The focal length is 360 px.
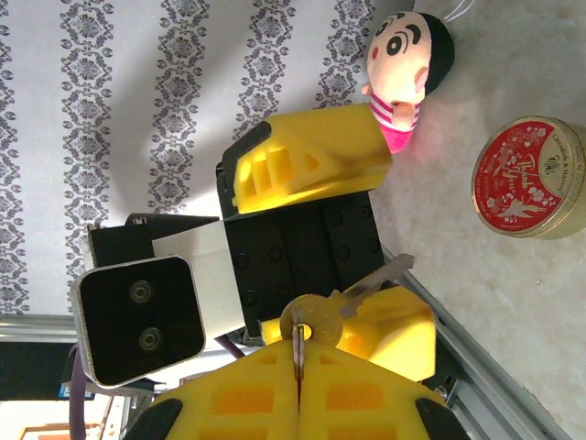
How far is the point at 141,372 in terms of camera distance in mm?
135

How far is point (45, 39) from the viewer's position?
1.734 feet

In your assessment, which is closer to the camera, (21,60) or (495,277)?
(495,277)

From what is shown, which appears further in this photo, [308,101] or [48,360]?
[48,360]

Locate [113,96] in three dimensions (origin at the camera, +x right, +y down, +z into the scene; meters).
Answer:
(-0.290, -0.205, 0.576)

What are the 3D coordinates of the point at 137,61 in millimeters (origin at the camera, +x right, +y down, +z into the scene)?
(-245, -256, 564)

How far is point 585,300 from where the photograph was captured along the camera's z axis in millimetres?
269

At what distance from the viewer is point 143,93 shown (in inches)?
22.95

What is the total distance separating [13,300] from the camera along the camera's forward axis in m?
0.672

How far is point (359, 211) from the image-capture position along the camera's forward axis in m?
0.168

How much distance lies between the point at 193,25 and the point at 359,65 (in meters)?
0.285

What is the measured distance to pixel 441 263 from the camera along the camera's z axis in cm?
42.8

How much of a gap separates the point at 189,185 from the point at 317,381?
0.626 metres

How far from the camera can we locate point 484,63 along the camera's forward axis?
393mm

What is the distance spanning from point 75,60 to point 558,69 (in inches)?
24.52

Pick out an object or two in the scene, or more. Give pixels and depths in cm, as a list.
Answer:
- round red tin (526, 179): 28.4 cm
- key (313, 321): 10.3 cm

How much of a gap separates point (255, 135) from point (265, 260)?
5.9 cm

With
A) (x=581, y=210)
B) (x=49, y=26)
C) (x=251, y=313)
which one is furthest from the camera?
(x=49, y=26)
